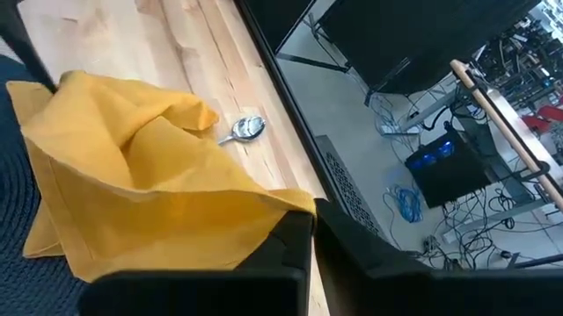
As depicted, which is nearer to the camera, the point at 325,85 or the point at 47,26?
the point at 47,26

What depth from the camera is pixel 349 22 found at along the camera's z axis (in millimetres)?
2728

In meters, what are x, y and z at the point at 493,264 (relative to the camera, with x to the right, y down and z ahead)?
(1.798, 0.900, 2.400)

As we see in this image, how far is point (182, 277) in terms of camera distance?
3.3cm

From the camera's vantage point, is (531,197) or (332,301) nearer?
(332,301)

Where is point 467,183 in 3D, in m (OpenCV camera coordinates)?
(1.417, 0.184, 2.159)

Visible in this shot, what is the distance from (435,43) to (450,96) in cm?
52.1

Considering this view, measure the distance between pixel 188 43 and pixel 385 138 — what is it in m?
2.326

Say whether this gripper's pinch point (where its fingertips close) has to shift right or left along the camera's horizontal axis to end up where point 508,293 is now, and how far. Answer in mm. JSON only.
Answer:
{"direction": "right", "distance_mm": 17}

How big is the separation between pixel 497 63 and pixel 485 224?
1300 mm

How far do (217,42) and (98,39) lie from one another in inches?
8.20

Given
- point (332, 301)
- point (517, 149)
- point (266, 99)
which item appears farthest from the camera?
point (517, 149)

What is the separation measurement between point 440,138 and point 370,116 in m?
0.609

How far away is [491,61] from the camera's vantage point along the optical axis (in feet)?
7.477

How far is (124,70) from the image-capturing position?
1.292 ft

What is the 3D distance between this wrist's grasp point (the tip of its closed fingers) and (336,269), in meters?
0.037

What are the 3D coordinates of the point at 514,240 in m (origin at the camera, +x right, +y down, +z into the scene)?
(2.279, 0.801, 2.763)

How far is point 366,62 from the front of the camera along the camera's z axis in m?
2.790

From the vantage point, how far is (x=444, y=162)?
2282mm

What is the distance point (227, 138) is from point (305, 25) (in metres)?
2.787

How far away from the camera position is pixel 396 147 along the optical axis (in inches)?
101.56

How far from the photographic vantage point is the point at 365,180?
80.33 inches

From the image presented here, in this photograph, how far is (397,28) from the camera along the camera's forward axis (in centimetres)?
251.6

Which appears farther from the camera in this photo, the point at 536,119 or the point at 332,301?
the point at 536,119

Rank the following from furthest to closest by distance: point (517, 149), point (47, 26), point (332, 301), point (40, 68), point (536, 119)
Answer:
point (536, 119), point (517, 149), point (47, 26), point (40, 68), point (332, 301)

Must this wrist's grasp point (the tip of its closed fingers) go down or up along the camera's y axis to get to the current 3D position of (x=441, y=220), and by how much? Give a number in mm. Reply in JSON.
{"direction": "down", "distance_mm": 489}

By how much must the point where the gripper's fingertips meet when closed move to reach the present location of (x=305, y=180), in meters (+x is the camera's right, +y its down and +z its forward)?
(0.027, 0.016, 0.375)
